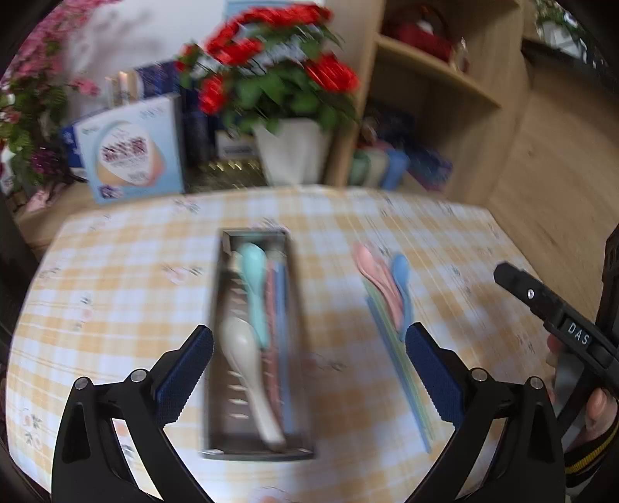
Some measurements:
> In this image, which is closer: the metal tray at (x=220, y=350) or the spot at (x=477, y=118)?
The metal tray at (x=220, y=350).
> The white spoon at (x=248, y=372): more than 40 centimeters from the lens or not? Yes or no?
No.
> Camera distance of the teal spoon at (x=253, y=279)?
~30.3 centimeters.
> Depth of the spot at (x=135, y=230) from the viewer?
~35.6 centimeters.
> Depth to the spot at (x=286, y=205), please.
~44.9 centimeters.
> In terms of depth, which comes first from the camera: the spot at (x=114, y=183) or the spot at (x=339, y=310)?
The spot at (x=339, y=310).
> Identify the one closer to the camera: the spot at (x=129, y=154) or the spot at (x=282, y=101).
The spot at (x=282, y=101).
